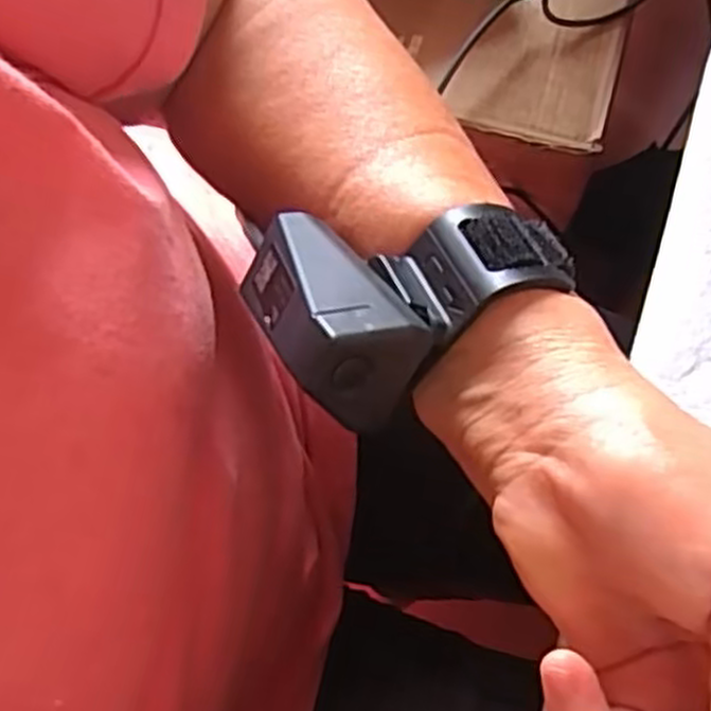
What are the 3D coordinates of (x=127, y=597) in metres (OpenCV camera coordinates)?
(-0.061, 0.066, 0.234)

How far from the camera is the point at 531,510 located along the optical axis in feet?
0.712

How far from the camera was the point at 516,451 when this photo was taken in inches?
8.71

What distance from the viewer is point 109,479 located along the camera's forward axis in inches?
8.73

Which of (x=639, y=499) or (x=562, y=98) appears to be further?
(x=562, y=98)

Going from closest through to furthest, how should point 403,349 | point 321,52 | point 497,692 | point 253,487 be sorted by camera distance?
point 403,349 → point 321,52 → point 253,487 → point 497,692

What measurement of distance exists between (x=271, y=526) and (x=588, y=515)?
0.167 meters

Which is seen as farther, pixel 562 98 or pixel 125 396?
pixel 562 98

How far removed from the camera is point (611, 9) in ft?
1.985

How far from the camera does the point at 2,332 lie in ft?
0.657

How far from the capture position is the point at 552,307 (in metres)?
0.231

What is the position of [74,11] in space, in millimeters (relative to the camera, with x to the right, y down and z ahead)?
(-72, -90, 235)

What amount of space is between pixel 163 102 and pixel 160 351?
4.94 inches

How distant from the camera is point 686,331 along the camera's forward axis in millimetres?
271

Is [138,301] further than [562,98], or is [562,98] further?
[562,98]

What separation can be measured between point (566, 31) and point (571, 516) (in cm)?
49.9

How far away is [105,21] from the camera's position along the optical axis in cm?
24.2

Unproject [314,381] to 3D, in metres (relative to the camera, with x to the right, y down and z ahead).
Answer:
(-0.010, 0.007, 0.211)

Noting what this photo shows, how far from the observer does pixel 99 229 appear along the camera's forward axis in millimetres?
218

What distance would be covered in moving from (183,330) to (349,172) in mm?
74

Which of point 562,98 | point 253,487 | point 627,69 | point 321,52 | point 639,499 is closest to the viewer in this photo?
point 639,499

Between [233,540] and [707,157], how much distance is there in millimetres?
215

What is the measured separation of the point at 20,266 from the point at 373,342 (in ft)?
0.269
